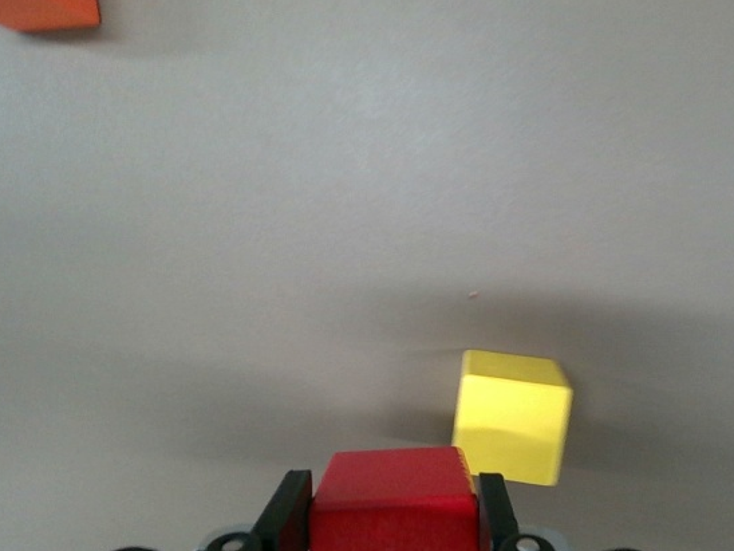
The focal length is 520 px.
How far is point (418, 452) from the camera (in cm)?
18.8
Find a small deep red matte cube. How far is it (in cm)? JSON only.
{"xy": [393, 515], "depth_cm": 14.5}
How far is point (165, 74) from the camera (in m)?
0.274
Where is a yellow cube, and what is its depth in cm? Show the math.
Location: (512, 412)
Endpoints: (457, 409), (567, 425)
Apparent span = sqrt((567 - 457)**2 + (425 - 409)**2) = 111 px
Physical span ~ 5.2 cm
Depth = focal length * physical span / apparent span = 520 * 5.2 / 111 = 24.4 cm
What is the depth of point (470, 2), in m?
0.256
